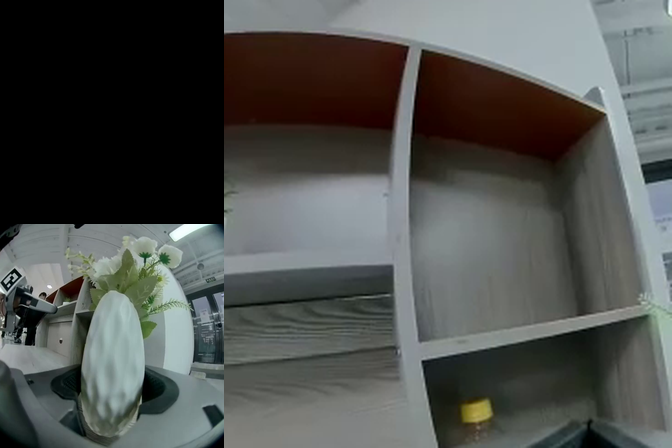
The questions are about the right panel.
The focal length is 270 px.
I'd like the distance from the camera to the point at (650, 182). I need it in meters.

2.534 m

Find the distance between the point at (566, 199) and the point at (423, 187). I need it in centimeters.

20.7 cm

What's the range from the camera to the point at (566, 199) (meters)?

0.402 m

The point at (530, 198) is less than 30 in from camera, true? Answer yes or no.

yes

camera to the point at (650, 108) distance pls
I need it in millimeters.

2051 mm

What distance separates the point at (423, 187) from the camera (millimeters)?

368 mm

